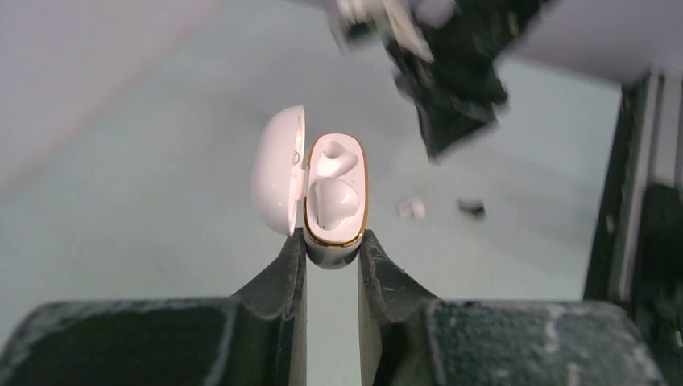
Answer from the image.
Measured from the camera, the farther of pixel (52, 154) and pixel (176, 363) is pixel (52, 154).
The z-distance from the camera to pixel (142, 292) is 0.389 metres.
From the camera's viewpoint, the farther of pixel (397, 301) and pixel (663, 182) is pixel (663, 182).
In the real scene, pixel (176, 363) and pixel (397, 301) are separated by 0.052 metres, point to point.
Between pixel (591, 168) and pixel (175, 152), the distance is 0.561 metres.
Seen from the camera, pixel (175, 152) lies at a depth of 0.488 metres.
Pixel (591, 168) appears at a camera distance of 0.442 metres.
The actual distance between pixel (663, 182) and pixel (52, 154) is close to 0.815 metres.
